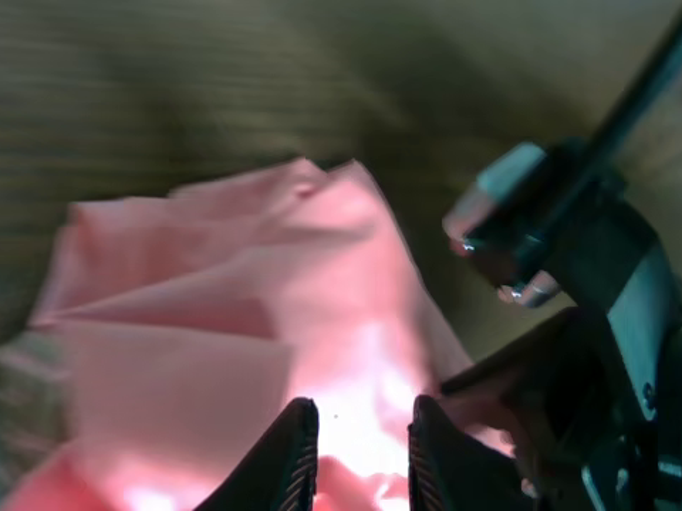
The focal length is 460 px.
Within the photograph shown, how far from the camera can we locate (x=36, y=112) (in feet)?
0.673

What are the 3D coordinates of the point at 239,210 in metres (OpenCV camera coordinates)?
(-0.048, -0.021, 0.222)

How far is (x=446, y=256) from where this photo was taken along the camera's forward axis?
0.271 metres

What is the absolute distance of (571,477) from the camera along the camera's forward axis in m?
0.112

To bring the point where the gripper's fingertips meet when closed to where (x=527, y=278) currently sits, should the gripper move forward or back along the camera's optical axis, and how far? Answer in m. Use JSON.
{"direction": "forward", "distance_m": 0.032}

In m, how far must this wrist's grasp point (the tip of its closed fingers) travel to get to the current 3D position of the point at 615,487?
0.077

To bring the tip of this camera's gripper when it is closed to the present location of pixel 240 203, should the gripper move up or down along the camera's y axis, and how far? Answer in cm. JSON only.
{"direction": "up", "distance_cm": 5.9}

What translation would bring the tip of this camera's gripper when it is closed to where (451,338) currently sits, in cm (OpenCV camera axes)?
(5.7, 1.1, 15.2)

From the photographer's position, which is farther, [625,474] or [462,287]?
[462,287]

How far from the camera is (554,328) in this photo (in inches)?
6.22

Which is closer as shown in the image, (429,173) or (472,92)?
(429,173)

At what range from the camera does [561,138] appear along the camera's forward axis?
0.330m

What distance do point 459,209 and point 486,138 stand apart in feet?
0.612

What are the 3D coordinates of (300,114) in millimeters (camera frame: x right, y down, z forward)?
(-22, -77, 253)

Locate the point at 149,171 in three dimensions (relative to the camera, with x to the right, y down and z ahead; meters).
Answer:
(-0.089, -0.039, 0.218)

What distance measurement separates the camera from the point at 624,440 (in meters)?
0.121

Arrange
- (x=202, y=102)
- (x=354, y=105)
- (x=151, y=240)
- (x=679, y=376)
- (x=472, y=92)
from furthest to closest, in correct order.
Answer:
(x=472, y=92), (x=354, y=105), (x=202, y=102), (x=151, y=240), (x=679, y=376)

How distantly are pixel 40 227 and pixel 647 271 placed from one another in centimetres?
22.8

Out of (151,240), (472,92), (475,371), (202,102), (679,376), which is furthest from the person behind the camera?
(472,92)

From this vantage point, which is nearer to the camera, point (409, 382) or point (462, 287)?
point (409, 382)

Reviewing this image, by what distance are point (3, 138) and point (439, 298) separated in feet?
0.730

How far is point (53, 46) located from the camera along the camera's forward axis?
0.213 metres

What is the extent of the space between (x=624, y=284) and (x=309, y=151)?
0.170 m

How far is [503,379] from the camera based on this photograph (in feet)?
0.498

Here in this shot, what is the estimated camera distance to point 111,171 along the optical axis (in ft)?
0.694

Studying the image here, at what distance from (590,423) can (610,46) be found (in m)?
0.374

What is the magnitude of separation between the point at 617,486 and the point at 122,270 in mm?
194
